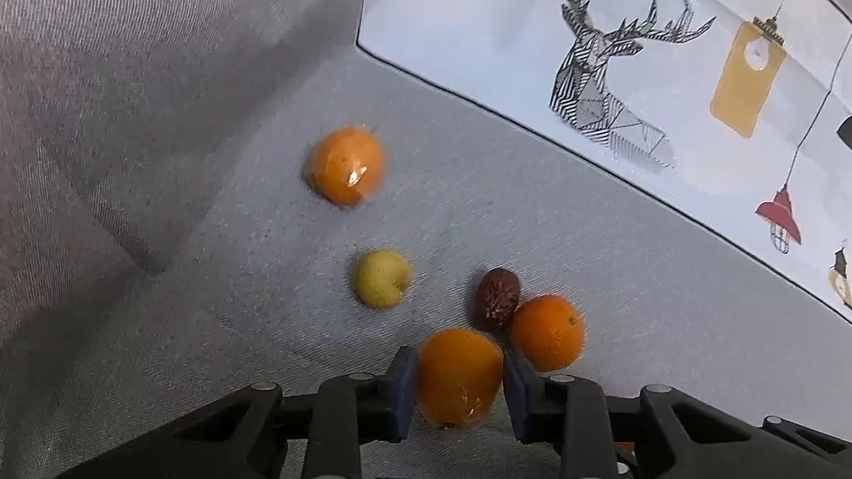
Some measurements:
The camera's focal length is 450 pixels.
<question>Before I do anything, I need to know how wide the plastic-wrapped orange at (348, 164) is. Measure in cm. No need to be exact. Write numbers in words.</question>
<answer>Four centimetres</answer>
<question>Not the pixel distance, the real one: how far is the bare orange at (548, 335) from the plastic-wrapped orange at (348, 164)? Measure in cm. No need to be exact. Write numbers in words.</question>
<answer>Twelve centimetres</answer>
<question>Checking: how far is the bare orange at (548, 335) from my camera right now? Measure in cm. No need to be exact. Write numbers in words.</question>
<answer>Twenty centimetres</answer>
